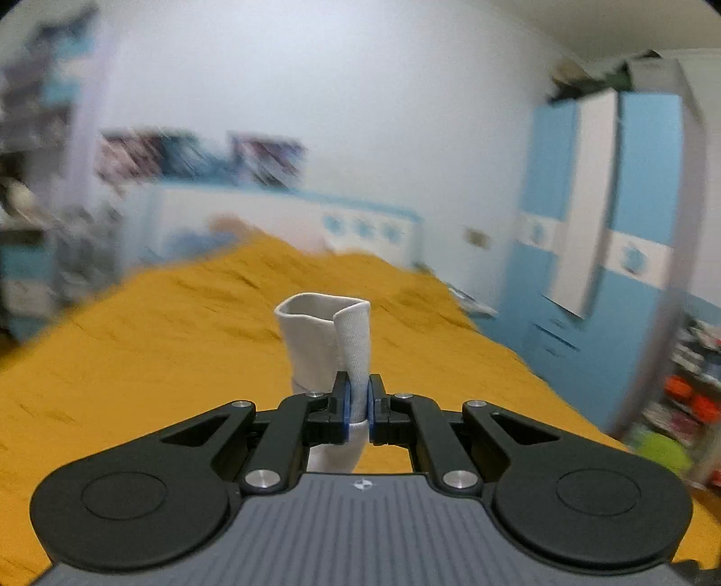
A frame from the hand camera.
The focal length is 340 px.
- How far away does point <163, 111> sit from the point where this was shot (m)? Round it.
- 1.4 m
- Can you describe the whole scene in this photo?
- A dark gripper at the bottom of the view holds a piece of white, folded, soft-looking material. Behind it is a bedroom with a bed, pictures on the wall and a tall cabinet on the right. The background is blurry.
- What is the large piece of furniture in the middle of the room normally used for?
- It is normally used for sleeping and resting.
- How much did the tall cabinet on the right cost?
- The photo can't show what the cabinet cost.
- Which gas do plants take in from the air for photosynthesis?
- Carbon dioxide
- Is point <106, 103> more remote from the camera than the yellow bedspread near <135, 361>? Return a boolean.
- true
